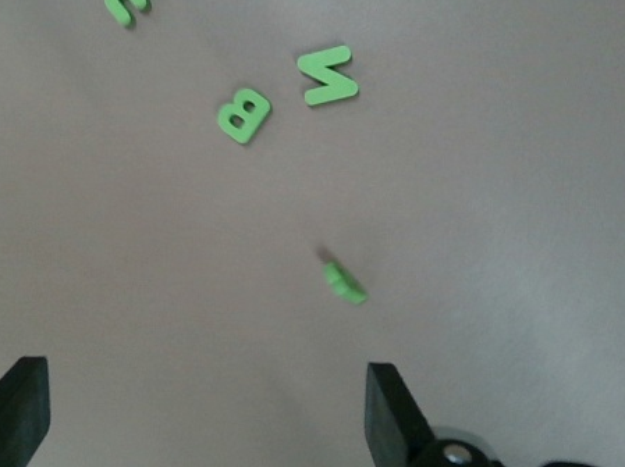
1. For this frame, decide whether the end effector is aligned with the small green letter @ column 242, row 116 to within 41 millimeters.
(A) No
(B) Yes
A
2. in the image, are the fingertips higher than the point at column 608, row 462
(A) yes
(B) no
A
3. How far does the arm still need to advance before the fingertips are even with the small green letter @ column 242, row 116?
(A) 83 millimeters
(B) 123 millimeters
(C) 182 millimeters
C
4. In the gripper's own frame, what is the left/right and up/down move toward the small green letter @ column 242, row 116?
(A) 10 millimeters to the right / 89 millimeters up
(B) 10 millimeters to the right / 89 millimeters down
A
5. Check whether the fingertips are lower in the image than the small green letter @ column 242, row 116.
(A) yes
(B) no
A
